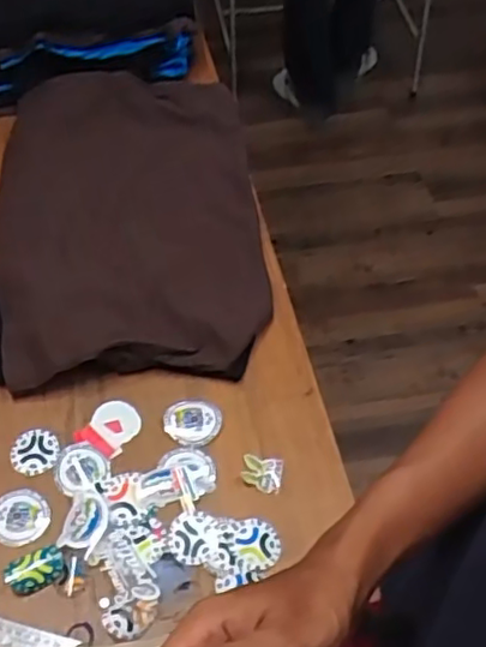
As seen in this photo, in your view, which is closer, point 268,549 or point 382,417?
point 268,549

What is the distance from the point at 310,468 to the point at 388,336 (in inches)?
44.75

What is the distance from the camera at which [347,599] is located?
37.2 cm

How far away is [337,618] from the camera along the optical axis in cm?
36.1

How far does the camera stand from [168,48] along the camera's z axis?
3.666 feet

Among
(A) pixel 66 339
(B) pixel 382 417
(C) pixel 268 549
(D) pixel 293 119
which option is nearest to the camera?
(C) pixel 268 549

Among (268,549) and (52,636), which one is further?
(268,549)

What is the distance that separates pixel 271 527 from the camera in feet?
2.441

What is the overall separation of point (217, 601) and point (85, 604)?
1.215 feet

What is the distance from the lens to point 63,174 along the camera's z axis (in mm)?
1038

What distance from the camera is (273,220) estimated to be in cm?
204.6

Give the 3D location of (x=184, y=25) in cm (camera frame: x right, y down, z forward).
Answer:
(-9.0, -44.2, 111.8)

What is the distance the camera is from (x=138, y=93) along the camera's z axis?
1113 mm

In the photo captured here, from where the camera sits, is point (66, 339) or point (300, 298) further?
point (300, 298)

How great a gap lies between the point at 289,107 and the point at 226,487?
180.6 centimetres

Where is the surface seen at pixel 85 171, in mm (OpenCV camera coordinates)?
(-228, -218, 1052)

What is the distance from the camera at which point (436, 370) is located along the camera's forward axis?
181.6 centimetres

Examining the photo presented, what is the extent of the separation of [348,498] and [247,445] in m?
0.124

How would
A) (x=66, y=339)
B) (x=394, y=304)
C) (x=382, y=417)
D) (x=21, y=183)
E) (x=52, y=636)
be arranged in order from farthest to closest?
(x=394, y=304) → (x=382, y=417) → (x=21, y=183) → (x=66, y=339) → (x=52, y=636)

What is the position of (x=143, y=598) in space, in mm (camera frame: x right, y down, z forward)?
(-97, 270, 680)

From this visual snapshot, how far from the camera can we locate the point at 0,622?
66.5 cm

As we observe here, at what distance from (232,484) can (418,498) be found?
0.369m

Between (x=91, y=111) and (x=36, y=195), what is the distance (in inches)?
6.33
